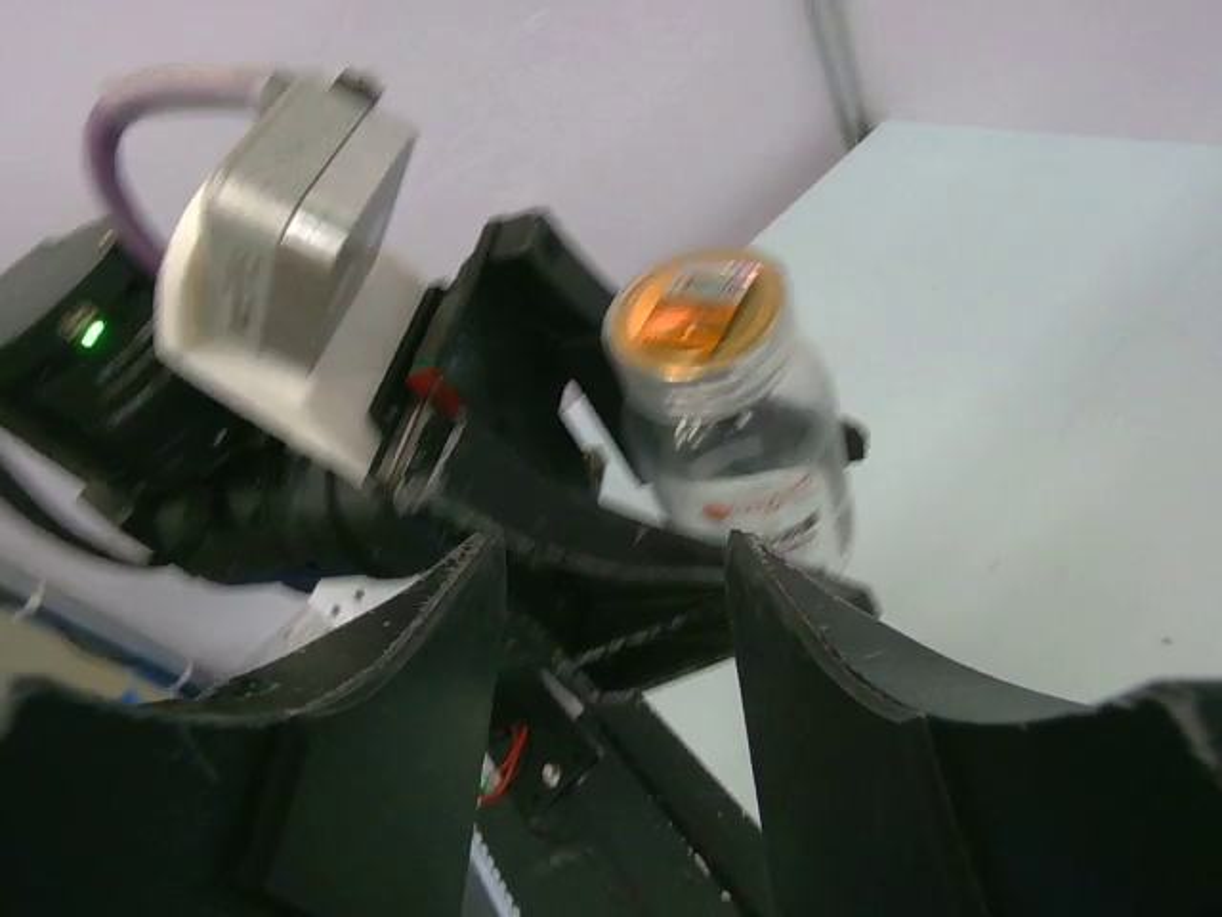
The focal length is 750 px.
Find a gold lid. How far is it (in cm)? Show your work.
Location: (701, 310)
Opposite edges: (609, 348), (781, 280)
Span in the image = √((781 − 609)² + (348 − 280)²) = 185 px
Real span ≈ 3.8 cm
Depth = focal length × real span ÷ span in the image = 750 × 3.8 ÷ 185 = 15.4 cm
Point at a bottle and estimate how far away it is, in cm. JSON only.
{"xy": [732, 425], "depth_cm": 16.2}
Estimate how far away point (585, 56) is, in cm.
74.7
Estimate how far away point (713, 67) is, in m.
0.83
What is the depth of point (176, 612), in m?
0.74
